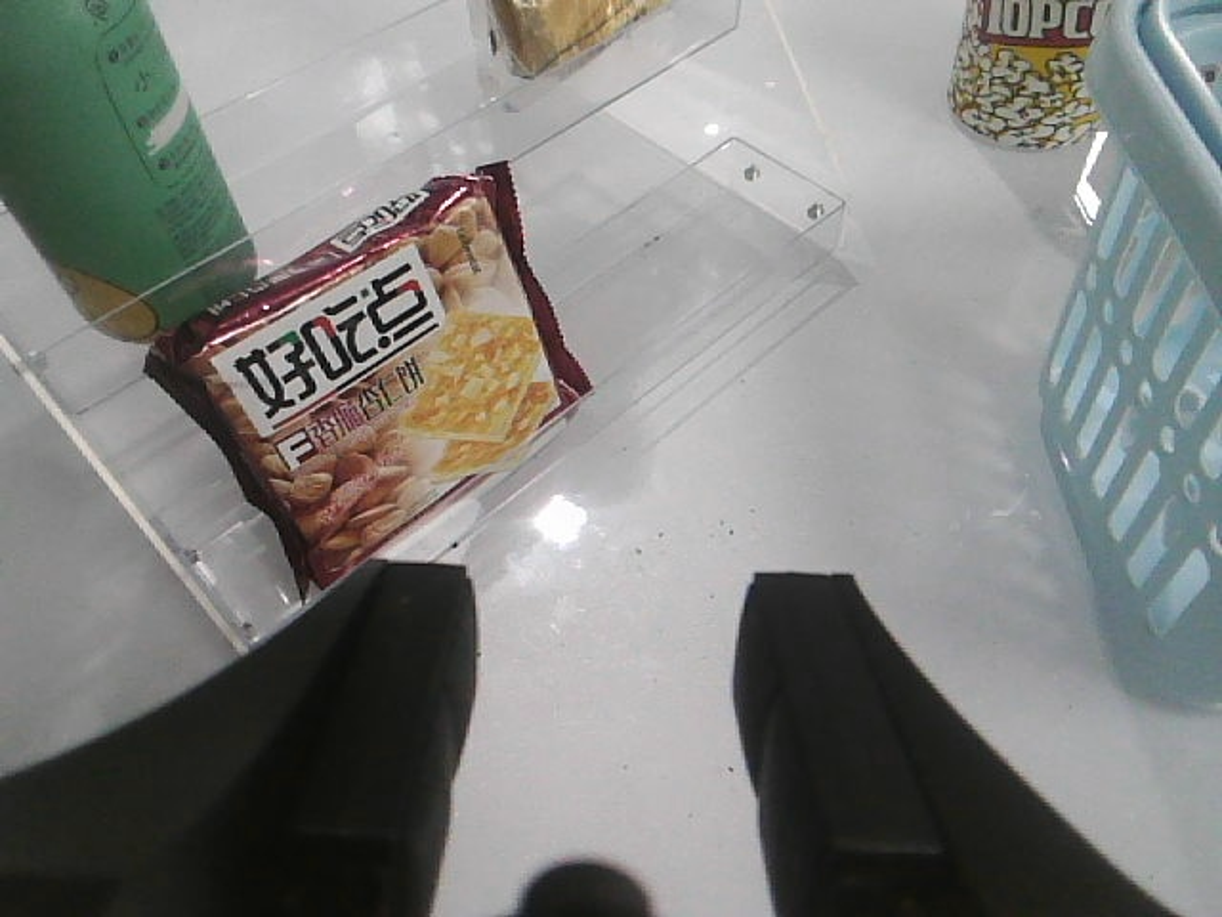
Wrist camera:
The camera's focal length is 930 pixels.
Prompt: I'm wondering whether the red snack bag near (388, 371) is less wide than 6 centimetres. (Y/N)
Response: N

